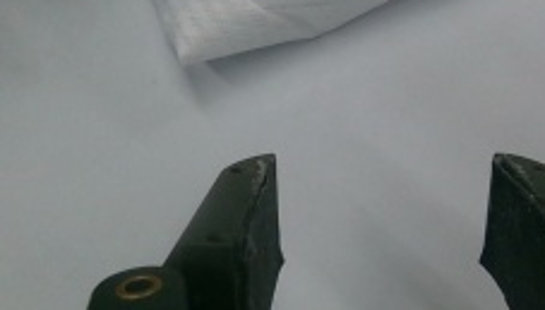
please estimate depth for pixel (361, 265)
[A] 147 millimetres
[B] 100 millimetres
[A]
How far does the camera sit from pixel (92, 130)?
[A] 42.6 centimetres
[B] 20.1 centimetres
[B]
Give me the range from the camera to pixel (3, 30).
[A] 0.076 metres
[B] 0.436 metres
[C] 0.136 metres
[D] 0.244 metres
[D]
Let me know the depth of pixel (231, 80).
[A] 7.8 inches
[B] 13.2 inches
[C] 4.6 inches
[A]
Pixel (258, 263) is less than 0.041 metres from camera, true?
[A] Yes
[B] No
[B]
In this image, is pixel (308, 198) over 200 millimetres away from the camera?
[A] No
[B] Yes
[A]
